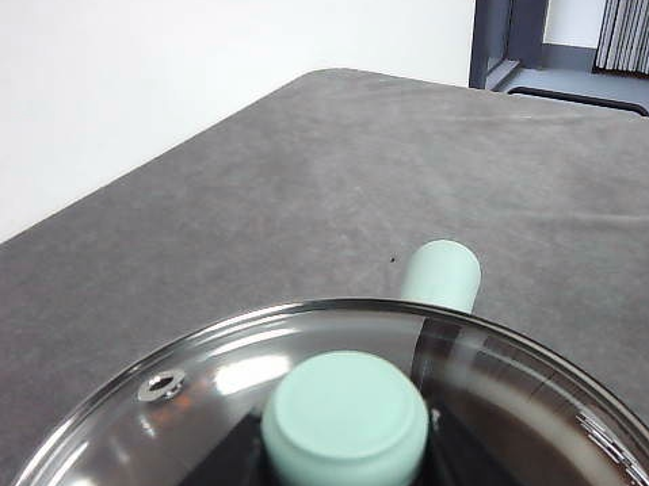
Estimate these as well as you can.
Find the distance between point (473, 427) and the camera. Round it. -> Around 7 in.
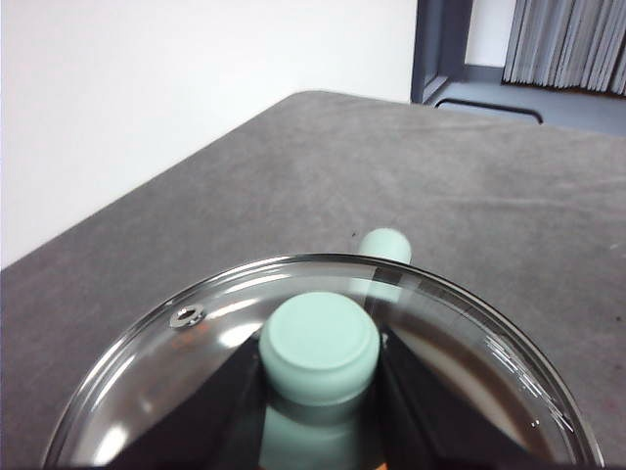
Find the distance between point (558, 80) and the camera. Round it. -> Around 113 in.
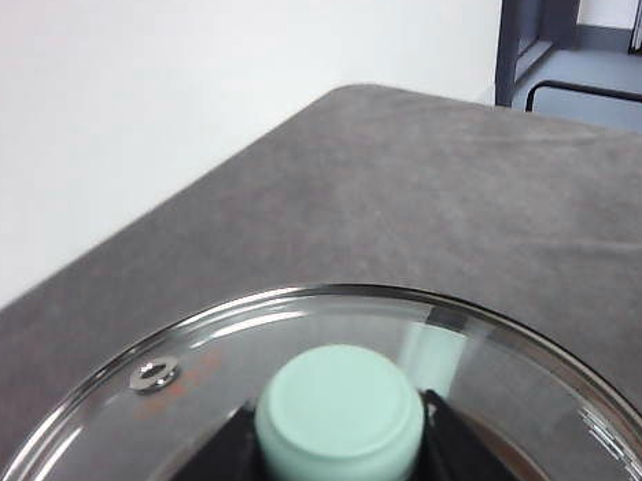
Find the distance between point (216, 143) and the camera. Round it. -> Around 28 in.
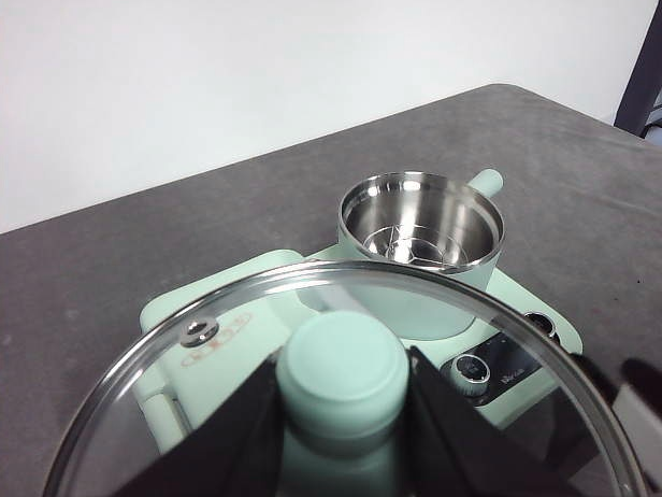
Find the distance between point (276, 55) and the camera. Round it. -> Around 29 in.
